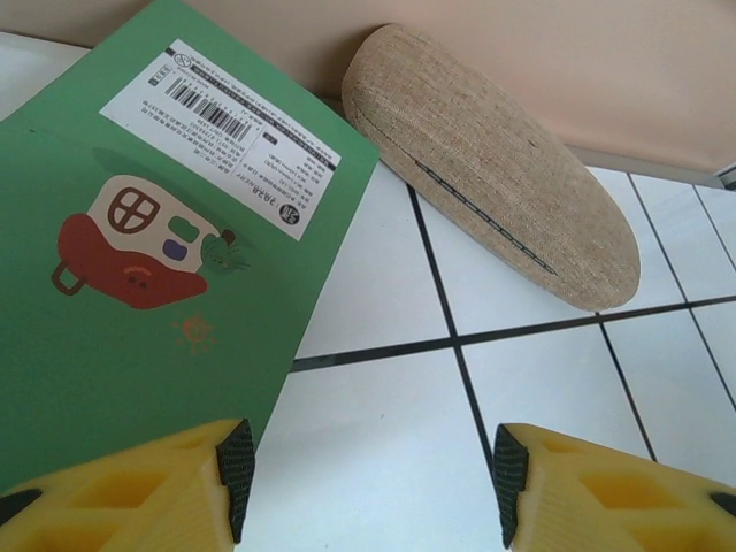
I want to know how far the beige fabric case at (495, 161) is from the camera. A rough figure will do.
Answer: Approximately 0.18 m
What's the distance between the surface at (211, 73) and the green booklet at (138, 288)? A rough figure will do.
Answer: Approximately 0.08 m
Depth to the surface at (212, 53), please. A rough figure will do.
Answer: Approximately 0.15 m
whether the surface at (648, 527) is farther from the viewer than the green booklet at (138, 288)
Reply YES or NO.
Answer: NO
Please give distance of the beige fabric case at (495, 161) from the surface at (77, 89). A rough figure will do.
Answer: Approximately 0.14 m
